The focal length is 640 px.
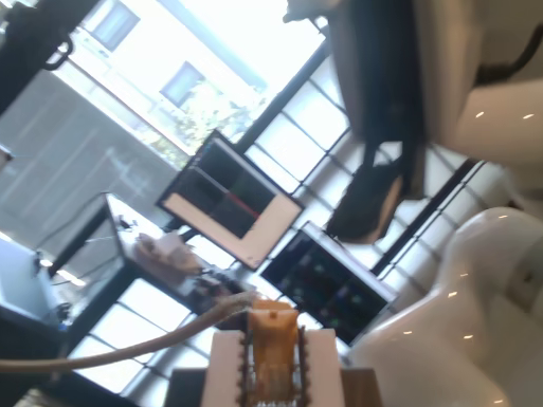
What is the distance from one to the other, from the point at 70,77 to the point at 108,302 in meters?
1.129

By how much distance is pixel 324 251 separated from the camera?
2495 millimetres

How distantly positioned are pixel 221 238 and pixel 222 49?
1.153 meters

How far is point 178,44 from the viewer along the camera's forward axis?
305.8cm

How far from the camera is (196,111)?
3.122 meters

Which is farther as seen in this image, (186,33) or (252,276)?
(186,33)

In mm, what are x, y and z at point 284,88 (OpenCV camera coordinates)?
(61, -549, 3069)

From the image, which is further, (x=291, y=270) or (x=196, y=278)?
(x=291, y=270)

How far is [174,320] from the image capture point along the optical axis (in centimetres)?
272.9

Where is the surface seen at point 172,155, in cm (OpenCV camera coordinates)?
(-47.6, -22.8, 310.5)

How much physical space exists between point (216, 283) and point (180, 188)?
1.172 ft

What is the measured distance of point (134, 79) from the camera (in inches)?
118.98

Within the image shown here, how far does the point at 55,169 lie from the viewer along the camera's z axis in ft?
9.626

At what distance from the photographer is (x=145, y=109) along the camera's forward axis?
305.8 centimetres

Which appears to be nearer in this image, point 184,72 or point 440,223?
point 440,223

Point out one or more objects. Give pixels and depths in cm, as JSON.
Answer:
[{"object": "plug", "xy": [271, 359], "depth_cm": 12.4}]

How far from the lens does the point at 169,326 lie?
8.942 ft

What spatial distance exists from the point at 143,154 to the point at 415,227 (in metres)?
1.297
